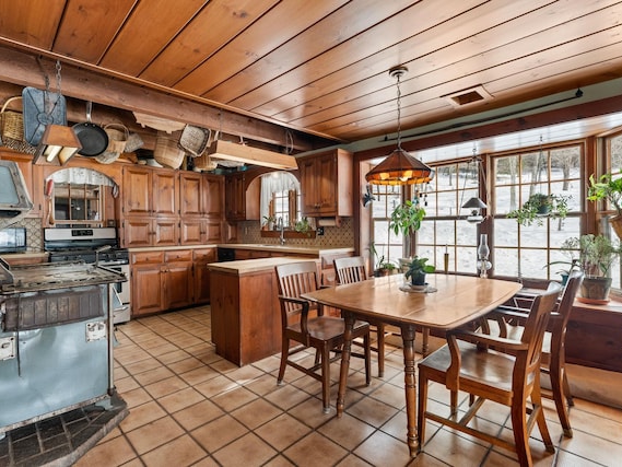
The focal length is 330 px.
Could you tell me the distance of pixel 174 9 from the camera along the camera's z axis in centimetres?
165

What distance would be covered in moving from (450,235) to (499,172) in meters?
0.84

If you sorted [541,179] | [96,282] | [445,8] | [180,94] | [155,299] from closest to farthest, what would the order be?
[445,8], [96,282], [180,94], [541,179], [155,299]

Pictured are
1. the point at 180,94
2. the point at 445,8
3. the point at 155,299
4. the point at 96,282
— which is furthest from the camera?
the point at 155,299

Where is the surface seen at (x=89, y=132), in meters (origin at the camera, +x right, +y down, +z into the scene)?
(-1.84, -0.83, 2.73)

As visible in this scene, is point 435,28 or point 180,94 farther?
point 180,94

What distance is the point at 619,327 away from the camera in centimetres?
247

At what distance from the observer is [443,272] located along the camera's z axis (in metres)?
3.80

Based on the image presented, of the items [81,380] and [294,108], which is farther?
[294,108]

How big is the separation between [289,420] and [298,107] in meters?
2.55

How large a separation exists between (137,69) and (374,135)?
2.63 metres

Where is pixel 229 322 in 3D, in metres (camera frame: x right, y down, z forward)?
(-0.76, 0.82, 3.03)

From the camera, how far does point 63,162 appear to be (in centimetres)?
252

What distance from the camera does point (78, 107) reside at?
3034mm

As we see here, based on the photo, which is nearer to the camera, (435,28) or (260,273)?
(435,28)

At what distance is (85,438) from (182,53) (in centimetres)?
236

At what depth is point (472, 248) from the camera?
359 centimetres

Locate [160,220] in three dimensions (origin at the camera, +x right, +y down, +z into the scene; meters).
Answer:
(-2.33, -0.20, 5.05)

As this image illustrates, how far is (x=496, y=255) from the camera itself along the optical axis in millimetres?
3445

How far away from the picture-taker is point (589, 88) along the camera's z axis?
253cm

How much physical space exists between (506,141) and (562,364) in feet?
6.88

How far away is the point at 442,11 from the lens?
5.45 ft

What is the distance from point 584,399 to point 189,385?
2923mm
